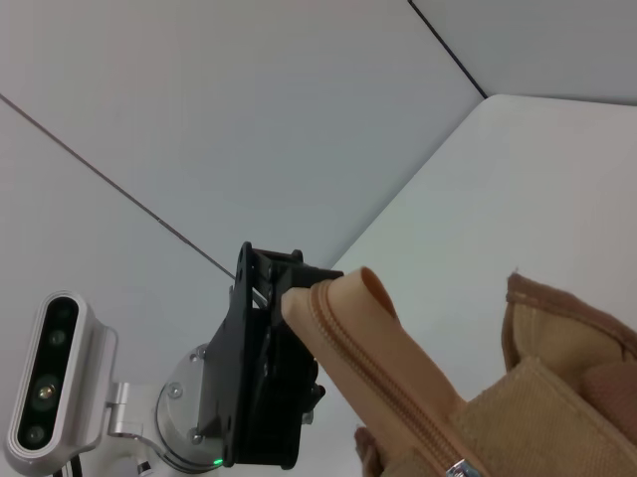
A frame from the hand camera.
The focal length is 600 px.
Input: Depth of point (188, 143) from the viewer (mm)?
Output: 710
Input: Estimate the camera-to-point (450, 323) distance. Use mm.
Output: 567
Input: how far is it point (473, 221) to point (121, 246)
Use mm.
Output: 405
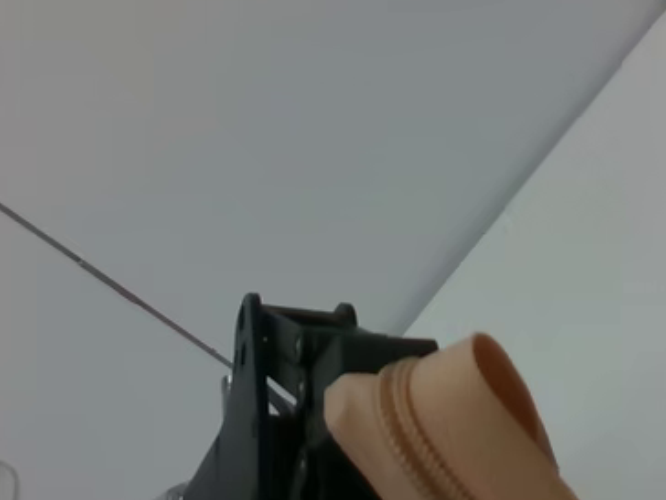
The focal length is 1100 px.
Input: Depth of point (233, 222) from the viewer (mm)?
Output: 754
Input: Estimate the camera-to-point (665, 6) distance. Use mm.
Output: 803
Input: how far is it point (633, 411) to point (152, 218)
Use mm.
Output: 342
